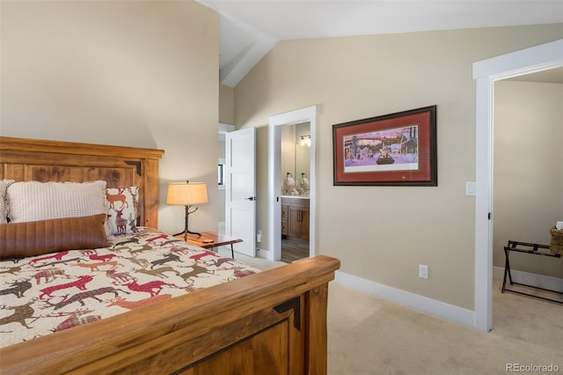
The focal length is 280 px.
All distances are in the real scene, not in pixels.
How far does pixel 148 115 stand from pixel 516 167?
4.16 m

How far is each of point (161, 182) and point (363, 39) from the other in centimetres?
262

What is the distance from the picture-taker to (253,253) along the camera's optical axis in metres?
4.34

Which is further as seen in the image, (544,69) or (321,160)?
(321,160)

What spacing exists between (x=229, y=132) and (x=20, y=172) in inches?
121

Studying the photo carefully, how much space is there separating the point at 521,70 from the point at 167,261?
2.76m

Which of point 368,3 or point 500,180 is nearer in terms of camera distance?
point 368,3

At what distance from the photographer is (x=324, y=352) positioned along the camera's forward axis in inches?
41.8

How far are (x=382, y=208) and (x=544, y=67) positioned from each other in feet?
5.33

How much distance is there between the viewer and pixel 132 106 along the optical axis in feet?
8.69

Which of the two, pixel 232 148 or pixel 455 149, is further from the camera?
pixel 232 148

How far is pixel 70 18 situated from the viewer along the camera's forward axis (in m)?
2.30

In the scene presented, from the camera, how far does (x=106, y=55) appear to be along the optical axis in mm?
2484

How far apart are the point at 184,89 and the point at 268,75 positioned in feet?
5.12

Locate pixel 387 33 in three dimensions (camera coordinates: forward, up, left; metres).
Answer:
(2.80, 1.54, -1.06)

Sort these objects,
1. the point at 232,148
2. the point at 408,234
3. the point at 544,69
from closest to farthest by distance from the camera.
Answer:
the point at 544,69
the point at 408,234
the point at 232,148

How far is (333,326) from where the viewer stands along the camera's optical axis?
2287mm

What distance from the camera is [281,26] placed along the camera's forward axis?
3348 millimetres

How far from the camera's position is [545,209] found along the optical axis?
3121 millimetres

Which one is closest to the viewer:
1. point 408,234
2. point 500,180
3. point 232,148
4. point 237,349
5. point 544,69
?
point 237,349

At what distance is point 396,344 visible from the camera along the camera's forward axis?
2023 millimetres

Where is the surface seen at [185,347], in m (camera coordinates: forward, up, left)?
(0.72, -0.41, 0.25)

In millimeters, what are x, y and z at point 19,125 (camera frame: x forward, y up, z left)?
(2084, 462, 1950)
